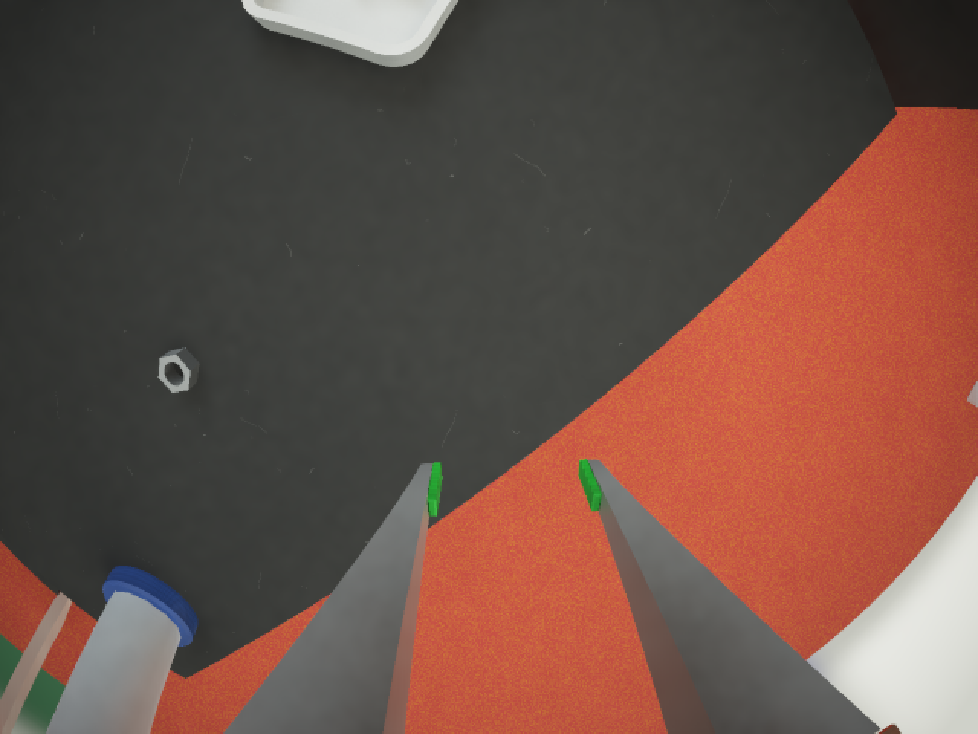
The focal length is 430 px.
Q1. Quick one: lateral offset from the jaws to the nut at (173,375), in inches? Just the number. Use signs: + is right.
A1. -6.5

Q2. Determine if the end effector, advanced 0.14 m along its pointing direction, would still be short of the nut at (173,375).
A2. No.

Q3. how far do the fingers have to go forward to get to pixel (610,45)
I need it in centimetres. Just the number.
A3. 8.7

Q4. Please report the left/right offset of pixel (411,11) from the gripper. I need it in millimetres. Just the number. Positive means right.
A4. -37

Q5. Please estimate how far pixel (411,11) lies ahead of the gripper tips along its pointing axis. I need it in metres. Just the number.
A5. 0.074

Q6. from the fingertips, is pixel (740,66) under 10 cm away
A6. No.

